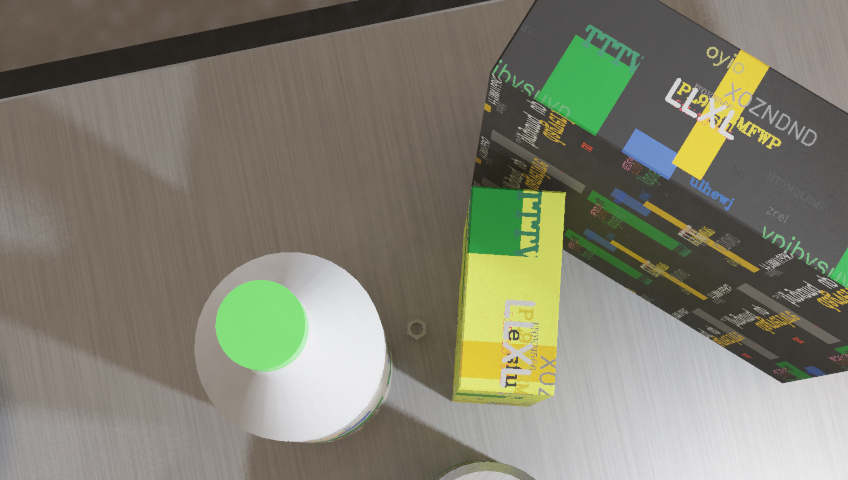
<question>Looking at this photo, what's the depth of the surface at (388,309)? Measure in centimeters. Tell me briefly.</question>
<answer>The camera sees the surface at (388,309) at a depth of 86.3 centimeters.</answer>
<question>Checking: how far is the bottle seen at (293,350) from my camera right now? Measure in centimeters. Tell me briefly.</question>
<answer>The bottle seen at (293,350) appears at a camera distance of 56.0 centimeters.</answer>
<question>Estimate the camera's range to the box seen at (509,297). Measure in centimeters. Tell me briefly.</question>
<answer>The box seen at (509,297) lies at roughly 68.4 centimeters from the camera.</answer>
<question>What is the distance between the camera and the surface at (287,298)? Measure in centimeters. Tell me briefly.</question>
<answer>The surface at (287,298) sits 56.2 centimeters from the camera.</answer>
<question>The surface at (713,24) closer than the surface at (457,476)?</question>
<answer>no</answer>
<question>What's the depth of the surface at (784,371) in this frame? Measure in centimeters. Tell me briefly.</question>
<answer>The range from the camera to the surface at (784,371) is 81.9 centimeters.</answer>
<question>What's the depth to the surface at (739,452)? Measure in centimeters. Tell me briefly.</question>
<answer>The distance from the camera to the surface at (739,452) is 85.4 centimeters.</answer>
